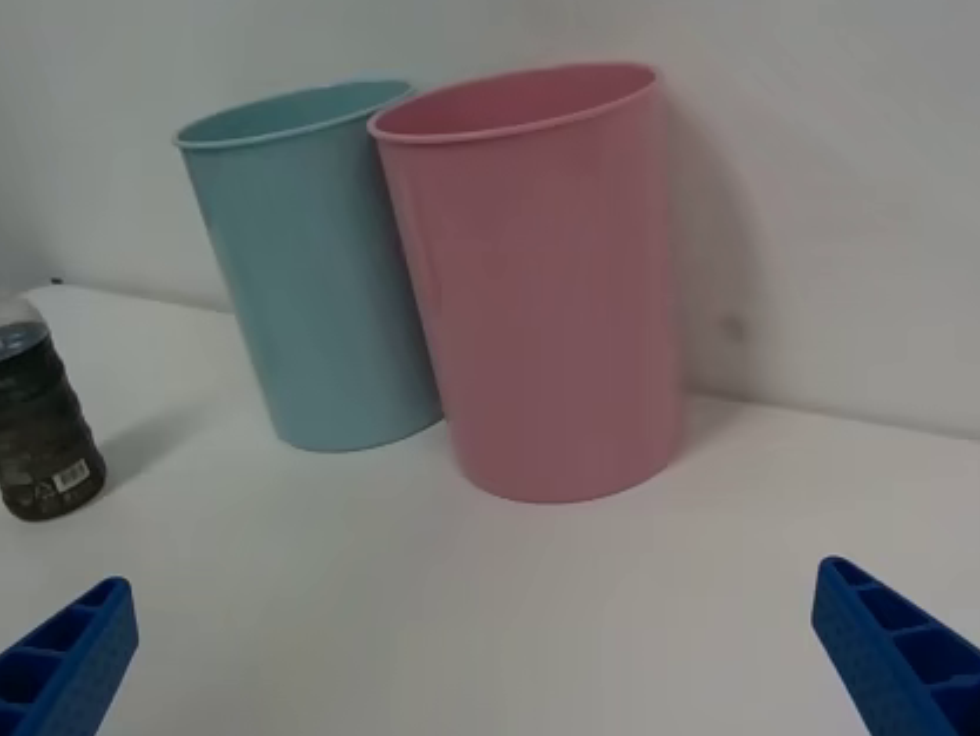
Q: width of the pink bin @ (537, 245)?
a: 14.2 centimeters
b: 8.0 centimeters
A: a: 14.2 centimeters
Q: how big is the pink bin @ (537, 245) lengthwise
a: 26.4 centimeters
b: 14.2 centimeters
A: a: 26.4 centimeters
Q: Pick the nearer of the pink bin @ (537, 245) and the light blue bin @ (297, 215).
a: the pink bin
b: the light blue bin
A: a: the pink bin
